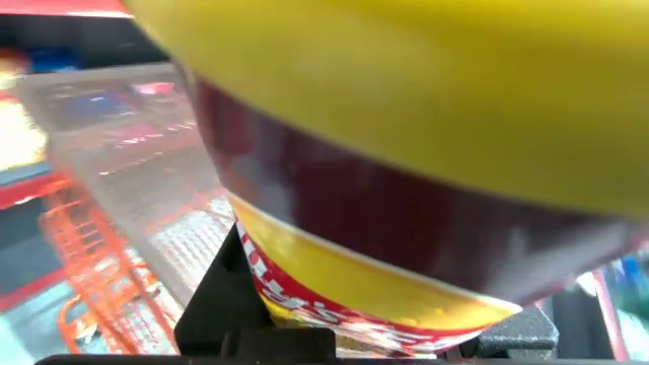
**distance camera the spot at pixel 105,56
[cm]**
79.2

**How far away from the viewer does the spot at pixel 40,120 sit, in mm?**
371

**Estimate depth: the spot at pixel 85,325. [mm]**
804

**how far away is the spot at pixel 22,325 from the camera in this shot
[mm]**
809

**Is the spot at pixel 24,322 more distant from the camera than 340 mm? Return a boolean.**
True

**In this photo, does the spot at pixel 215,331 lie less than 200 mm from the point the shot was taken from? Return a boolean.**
True

